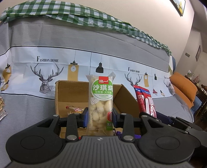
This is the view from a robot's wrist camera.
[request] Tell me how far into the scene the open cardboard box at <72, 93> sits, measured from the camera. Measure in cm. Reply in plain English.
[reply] The open cardboard box at <72, 93> has a depth from the camera of 34.9 cm.
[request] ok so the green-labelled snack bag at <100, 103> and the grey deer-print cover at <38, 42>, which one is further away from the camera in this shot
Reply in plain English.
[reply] Comparing how far the green-labelled snack bag at <100, 103> and the grey deer-print cover at <38, 42> are from the camera, the farther is the grey deer-print cover.
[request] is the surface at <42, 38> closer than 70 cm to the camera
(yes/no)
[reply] yes
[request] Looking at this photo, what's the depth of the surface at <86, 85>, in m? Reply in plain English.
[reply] The z-distance from the camera to the surface at <86, 85> is 0.348 m.
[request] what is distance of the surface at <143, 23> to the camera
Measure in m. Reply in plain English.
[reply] The z-distance from the camera to the surface at <143, 23> is 0.695 m.
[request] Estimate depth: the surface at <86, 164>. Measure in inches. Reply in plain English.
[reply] The camera is separated from the surface at <86, 164> by 1.5 in.
